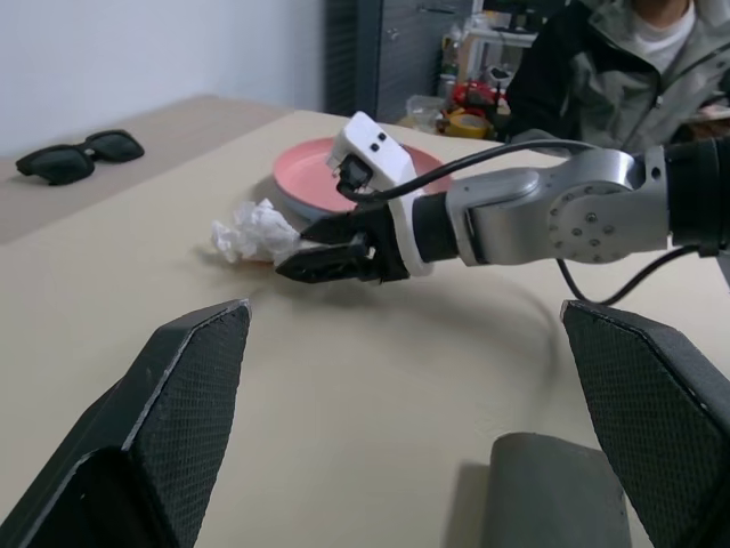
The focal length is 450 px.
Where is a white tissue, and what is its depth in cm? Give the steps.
Position in the image: (259, 236)
Edge pixels: (226, 258), (280, 215)
Span in the image = √((280 - 226)² + (258 - 215)²) = 69 px
True span ≈ 5.6 cm
Depth = focal length · true span / span in the image = 450 · 5.6 / 69 = 36.5 cm
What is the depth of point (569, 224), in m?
0.256
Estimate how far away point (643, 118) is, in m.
0.948
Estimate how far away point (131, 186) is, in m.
0.499
